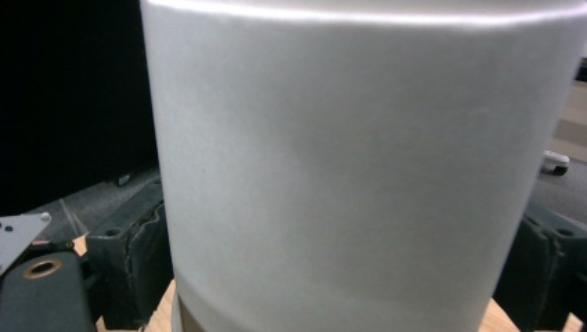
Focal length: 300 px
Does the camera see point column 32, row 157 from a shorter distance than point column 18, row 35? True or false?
False

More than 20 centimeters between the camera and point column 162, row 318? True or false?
True

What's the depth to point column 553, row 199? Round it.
Approximately 137 centimeters.

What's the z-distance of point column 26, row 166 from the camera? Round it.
Around 121 centimeters.

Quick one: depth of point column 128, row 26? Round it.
That's 116 centimeters.

